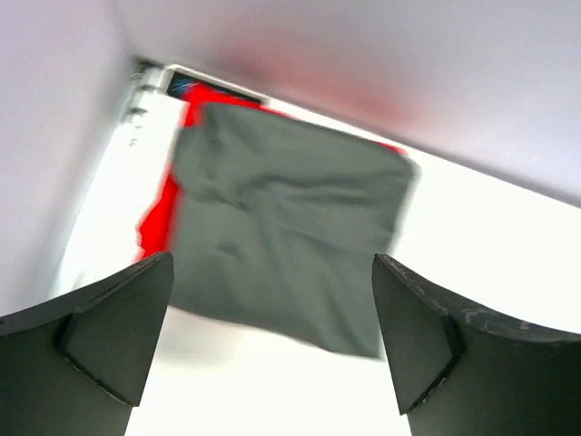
What's the depth of the folded bright red t-shirt located at column 159, row 222 in this frame?
A: 68 cm B: 32 cm
=> B
How far are the folded bright red t-shirt located at column 159, row 222 and the folded dark grey t-shirt located at column 286, row 222 from each other?
A: 5 cm B: 11 cm C: 24 cm D: 2 cm
=> B
I want to know how far the spot at column 498, row 332 is from the camera.
A: 7 cm B: 4 cm
=> A
Find the depth of the folded dark grey t-shirt located at column 286, row 222.
A: 19 cm B: 55 cm C: 33 cm
=> C
How far is the spot at column 166, row 201 from me, looking through this camera?
A: 32 cm B: 64 cm C: 8 cm D: 16 cm
=> A
Is the spot at column 535, row 247 nearer to the camera than the spot at column 354, row 286, or the other way round?
A: the spot at column 354, row 286 B: the spot at column 535, row 247
=> A
What's the 3D distance the spot at column 340, row 397 to the spot at column 166, row 201?
A: 82 cm B: 46 cm C: 147 cm D: 26 cm
=> D
